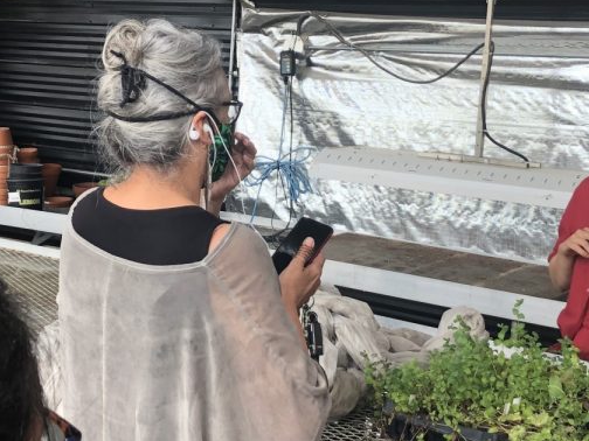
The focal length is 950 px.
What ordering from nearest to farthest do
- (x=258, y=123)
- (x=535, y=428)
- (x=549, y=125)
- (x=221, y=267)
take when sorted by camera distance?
(x=221, y=267) < (x=535, y=428) < (x=549, y=125) < (x=258, y=123)

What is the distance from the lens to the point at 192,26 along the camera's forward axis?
545cm

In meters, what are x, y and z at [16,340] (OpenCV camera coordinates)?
(-0.22, 0.09, 0.74)

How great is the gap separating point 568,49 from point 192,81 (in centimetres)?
326

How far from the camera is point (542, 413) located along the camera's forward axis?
1.92 metres

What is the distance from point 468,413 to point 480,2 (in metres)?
2.99

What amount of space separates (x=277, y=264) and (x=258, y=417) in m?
0.39

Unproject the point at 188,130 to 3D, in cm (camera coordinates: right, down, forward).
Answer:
(-18, -15, 159)

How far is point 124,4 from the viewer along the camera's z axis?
577 cm

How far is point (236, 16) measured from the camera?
5.32 metres

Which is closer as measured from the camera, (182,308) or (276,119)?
(182,308)

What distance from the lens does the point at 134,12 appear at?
18.7 feet

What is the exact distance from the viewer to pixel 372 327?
259cm

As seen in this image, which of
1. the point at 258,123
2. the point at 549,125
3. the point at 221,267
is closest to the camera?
the point at 221,267

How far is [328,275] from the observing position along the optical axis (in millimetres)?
3951

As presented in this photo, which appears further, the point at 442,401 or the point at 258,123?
the point at 258,123

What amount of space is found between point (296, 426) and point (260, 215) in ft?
13.3

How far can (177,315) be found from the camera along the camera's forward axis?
148 cm

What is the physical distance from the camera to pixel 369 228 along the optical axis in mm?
5185

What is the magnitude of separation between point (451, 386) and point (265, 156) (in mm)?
3406

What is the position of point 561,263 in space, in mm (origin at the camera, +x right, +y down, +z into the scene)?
(767, 119, 2804)

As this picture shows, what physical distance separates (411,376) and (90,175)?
429cm
